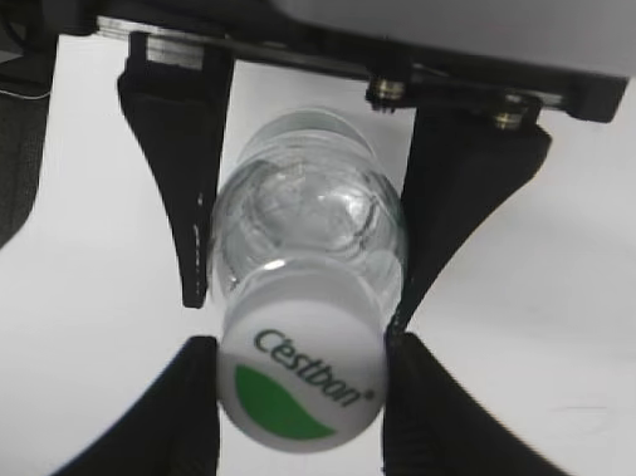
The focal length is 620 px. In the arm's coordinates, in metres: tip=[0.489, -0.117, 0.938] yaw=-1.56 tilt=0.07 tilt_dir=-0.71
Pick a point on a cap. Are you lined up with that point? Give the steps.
Cap: at (302, 387)
Going straight down, the gripper lands at: (302, 382)
Error right in the picture: about -0.002 m
Error up in the picture: about 0.009 m
Picture right, in the arm's axes = (cos(yaw), sin(yaw)) = (cos(-1.56), sin(-1.56)) = (0.011, -1.000)
Picture up, in the arm's axes = (-sin(yaw), cos(yaw)) = (1.000, 0.011)
Move = error right * picture right + error up * picture up = -0.002 * (0.011, -1.000) + 0.009 * (1.000, 0.011) = (0.009, 0.002) m
New position = tip + move = (0.489, -0.117) + (0.009, 0.002) = (0.498, -0.115) m
Length of the move = sqrt(0.009^2 + 0.002^2) = 0.009 m
Lined up (within 0.02 m)? 0.009 < 0.02, so yes
